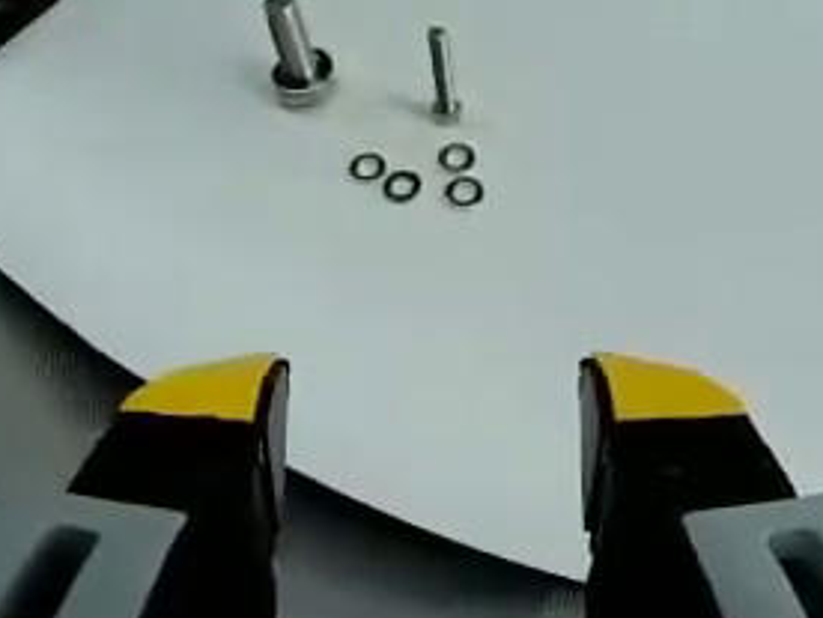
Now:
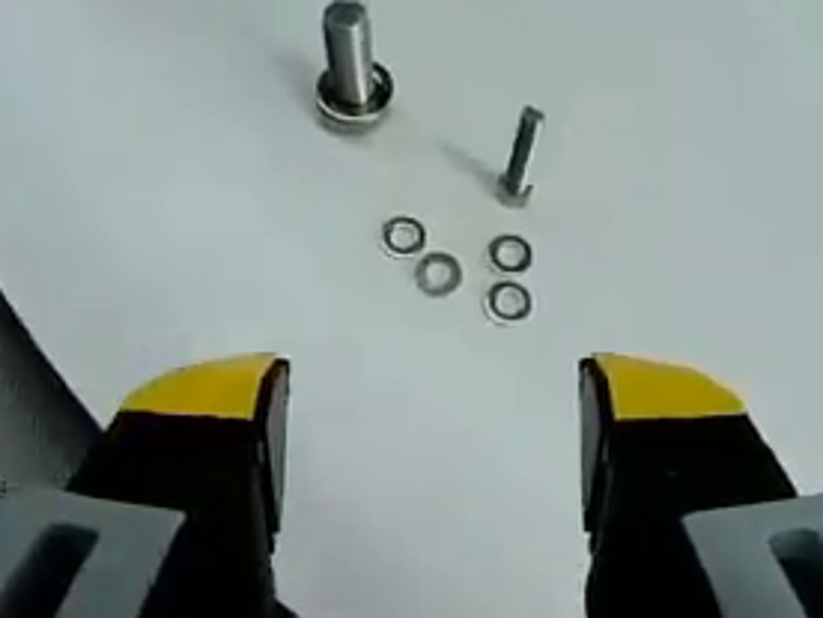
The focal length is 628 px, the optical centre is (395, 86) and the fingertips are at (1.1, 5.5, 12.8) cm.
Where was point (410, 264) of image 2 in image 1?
[376, 185]
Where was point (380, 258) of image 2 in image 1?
[350, 187]
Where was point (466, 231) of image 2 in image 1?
[417, 151]
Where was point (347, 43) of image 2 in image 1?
[286, 24]
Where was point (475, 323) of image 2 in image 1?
[440, 216]
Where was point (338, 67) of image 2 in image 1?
[284, 49]
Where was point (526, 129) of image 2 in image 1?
[435, 45]
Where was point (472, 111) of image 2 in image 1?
[402, 60]
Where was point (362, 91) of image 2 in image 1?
[307, 66]
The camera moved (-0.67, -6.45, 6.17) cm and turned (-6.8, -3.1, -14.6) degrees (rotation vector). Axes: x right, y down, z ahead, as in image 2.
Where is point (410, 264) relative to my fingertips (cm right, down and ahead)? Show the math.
In image 1: (376, 185)
Lens distortion: small
Without the rotation = (376, 185) rotated by (6.8, 3.1, 14.6) degrees = (395, 107)
Disparity in y = 107 - 264 = -157 px
Pixels from centre = 107 - 86 = 21 px
Depth = (focal length * move down - pixels from centre * move ahead) / disparity = (628 * (-6.45) - 21 * 6.17) / (-157) = (-4050.6 - 129.57) / (-157) = -4180.17 / (-157) = 26.6 cm
Right of the camera: about 0.6 cm
Down from the camera: about 7.7 cm
From the fingertips = (right, down, depth) - fingertips = (0.6, 7.7, 26.6) - (1.1, 5.5, 12.8) = (-0.5, 2.2, 13.8) cm
Between the fingers? no
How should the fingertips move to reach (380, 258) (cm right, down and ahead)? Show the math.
In image 1: (350, 187)
Lens distortion: small
Without the rotation = (350, 187) rotated by (6.8, 3.1, 14.6) degrees = (370, 102)
Disparity in y = 102 - 258 = -156 px
Pixels from centre = 102 - 86 = 16 px
Depth = (focal length * move down - pixels from centre * move ahead) / disparity = (628 * (-6.45) - 16 * 6.17) / (-156) = (-4050.6 - 98.72) / (-156) = -4149.32 / (-156) = 26.6 cm
Right of the camera: about -0.7 cm
Down from the camera: about 7.5 cm
From the fingertips = (right, down, depth) - fingertips = (-0.7, 7.5, 26.6) - (1.1, 5.5, 12.8) = (-1.8, 2.0, 13.8) cm
Between the fingers? no
